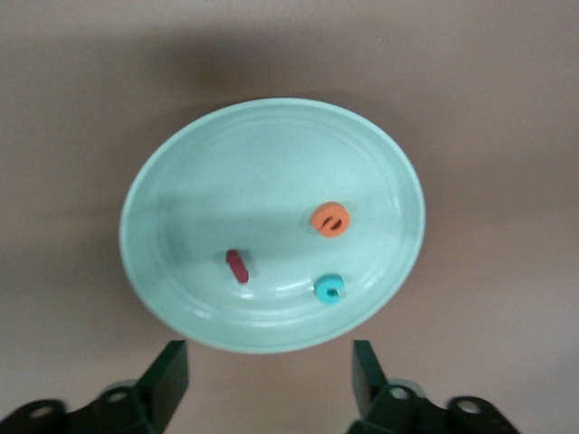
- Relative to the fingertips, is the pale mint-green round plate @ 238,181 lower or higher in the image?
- higher
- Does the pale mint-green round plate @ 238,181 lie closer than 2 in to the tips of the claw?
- no
